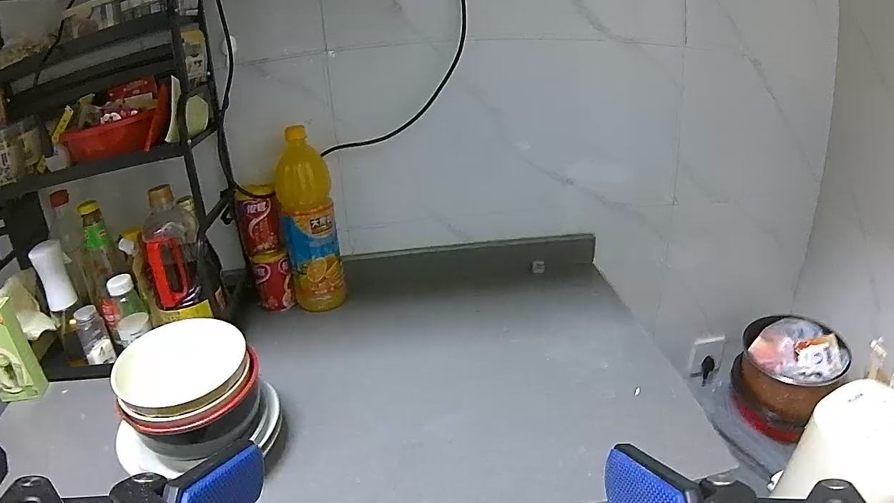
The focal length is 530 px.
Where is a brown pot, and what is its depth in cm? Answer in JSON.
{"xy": [793, 402], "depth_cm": 74.9}
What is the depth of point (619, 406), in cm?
57.7
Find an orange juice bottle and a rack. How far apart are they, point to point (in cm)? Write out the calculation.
Orange juice bottle: at (300, 173), depth ≈ 68.9 cm
Rack: at (33, 95), depth ≈ 61.0 cm
Offset across the image ≈ 47.9 cm
Depth offset = 68.9 - 61.0 = 7.9 cm
Total distance = √(offset across the image² + depth offset²) = √(47.9² + 7.9²) = 48.5 cm
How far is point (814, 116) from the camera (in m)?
0.779
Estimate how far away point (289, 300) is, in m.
0.807
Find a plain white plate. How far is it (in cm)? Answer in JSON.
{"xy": [133, 457], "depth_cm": 49.6}
